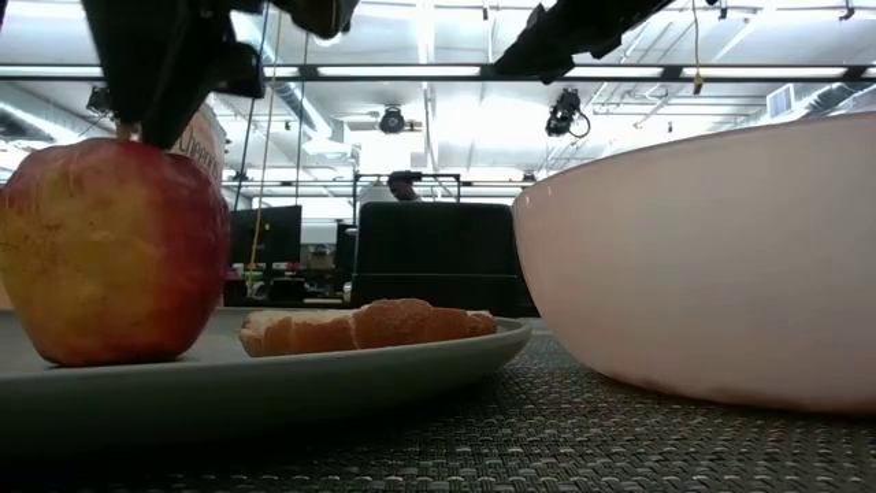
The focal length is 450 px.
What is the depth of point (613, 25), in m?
0.310
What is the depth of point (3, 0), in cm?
36.9
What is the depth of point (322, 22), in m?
0.250
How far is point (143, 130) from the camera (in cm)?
21.3
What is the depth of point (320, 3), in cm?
23.7
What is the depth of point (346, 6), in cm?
24.8
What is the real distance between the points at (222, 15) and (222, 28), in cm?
1.1
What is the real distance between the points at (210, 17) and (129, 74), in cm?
8.2
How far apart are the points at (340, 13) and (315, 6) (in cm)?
1.3
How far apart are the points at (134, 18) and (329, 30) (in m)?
0.100
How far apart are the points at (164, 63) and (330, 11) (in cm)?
9.1
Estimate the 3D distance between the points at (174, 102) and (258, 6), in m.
0.076
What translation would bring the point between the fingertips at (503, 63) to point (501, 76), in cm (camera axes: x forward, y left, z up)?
1.4, -0.1, -0.4
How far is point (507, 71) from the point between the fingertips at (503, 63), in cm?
1.5
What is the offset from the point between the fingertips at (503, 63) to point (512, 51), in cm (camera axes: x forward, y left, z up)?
-1.7, -0.4, 0.2
